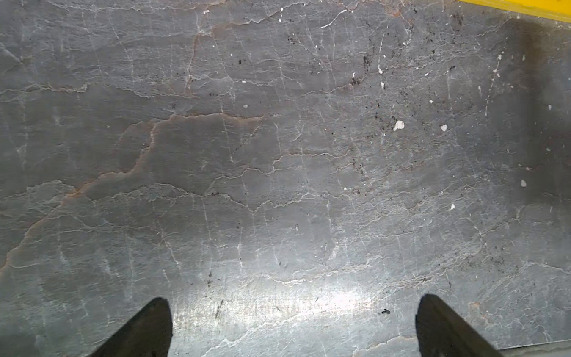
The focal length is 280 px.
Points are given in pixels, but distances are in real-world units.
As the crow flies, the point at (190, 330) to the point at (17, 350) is 9.9 centimetres.
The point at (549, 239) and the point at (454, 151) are 14.4 centimetres apart.
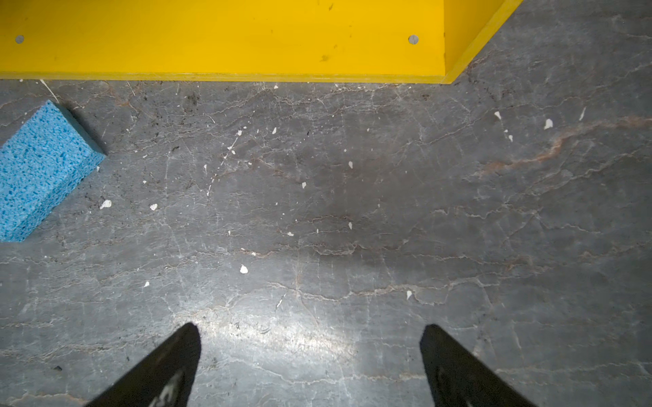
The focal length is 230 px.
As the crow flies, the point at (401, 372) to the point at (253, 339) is 13.9 centimetres.
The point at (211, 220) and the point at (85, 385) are 18.7 centimetres apart.
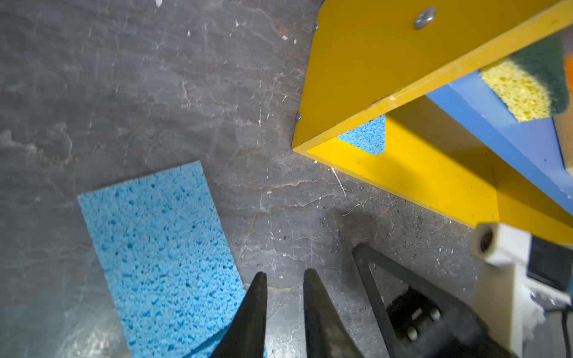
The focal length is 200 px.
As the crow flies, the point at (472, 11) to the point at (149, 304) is 23.6 centimetres.
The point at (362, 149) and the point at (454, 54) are 16.6 centimetres apart.
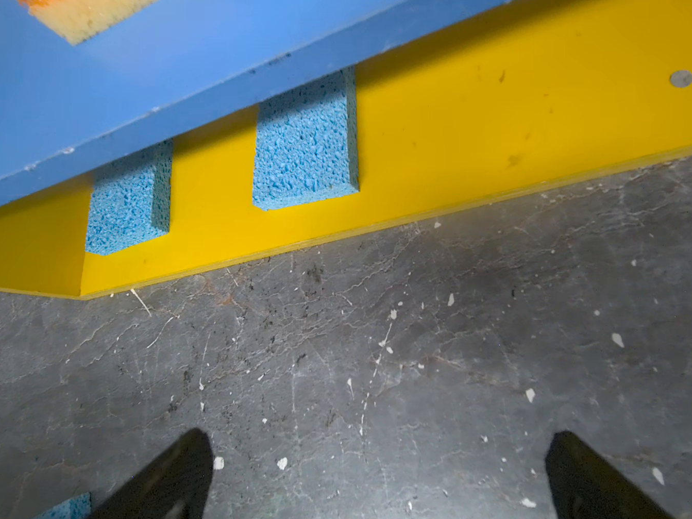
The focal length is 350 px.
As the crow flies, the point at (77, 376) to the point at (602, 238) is 41.2 centimetres.
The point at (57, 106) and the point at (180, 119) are 5.9 centimetres apart.
